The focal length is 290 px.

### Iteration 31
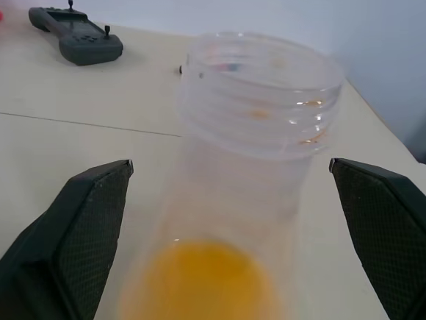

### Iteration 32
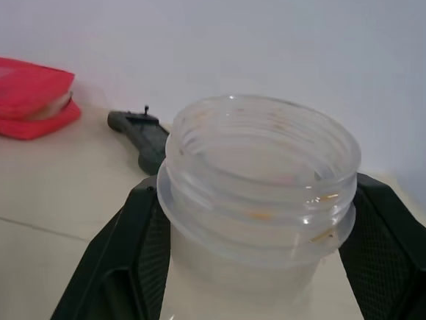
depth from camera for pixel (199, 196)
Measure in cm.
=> 6.5 centimeters
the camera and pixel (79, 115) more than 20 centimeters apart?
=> yes

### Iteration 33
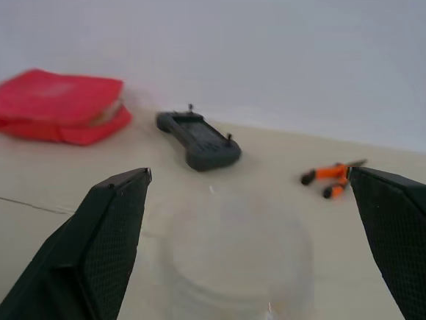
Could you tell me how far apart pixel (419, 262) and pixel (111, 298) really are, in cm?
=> 7.3 centimeters
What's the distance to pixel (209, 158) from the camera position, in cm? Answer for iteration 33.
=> 45.7 centimeters
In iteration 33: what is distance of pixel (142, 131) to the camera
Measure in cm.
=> 55.5 centimeters
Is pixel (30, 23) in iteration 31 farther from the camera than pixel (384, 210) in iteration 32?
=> yes
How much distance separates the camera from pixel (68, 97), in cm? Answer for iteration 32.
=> 54.9 centimeters
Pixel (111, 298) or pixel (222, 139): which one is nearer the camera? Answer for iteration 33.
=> pixel (111, 298)
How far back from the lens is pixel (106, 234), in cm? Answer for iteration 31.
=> 7.7 centimeters
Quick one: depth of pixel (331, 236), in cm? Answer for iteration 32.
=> 6.7 centimeters
